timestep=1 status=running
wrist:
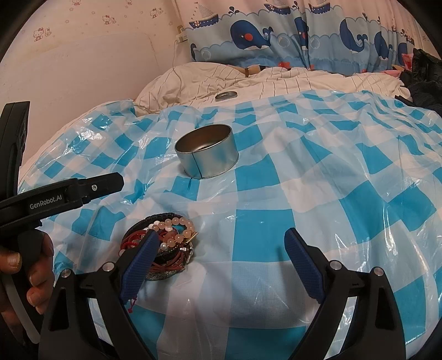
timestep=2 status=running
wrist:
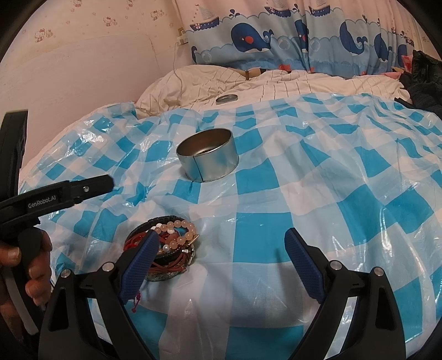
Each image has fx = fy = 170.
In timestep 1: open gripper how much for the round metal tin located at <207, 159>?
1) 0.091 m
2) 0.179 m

1

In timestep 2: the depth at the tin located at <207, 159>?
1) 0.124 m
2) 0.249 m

2

